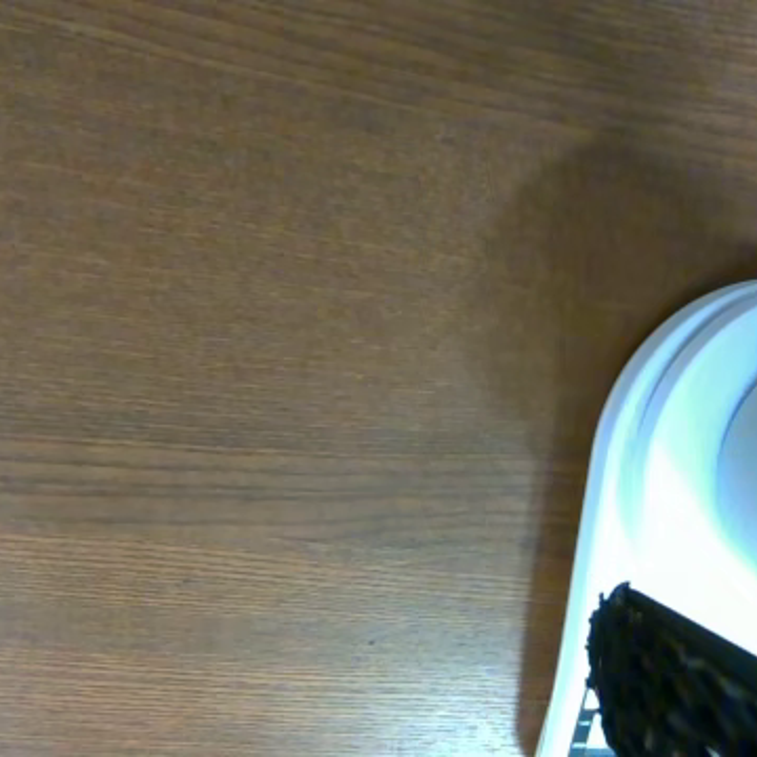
Prompt: How far ahead, along the approach direction, is the scale @ [655, 543] from the gripper fingers? No need to be exact.
Response: 13 cm

Prompt: Sideways move to line up with the scale @ [655, 543], please. No need to be exact.
Response: 14 cm to the right

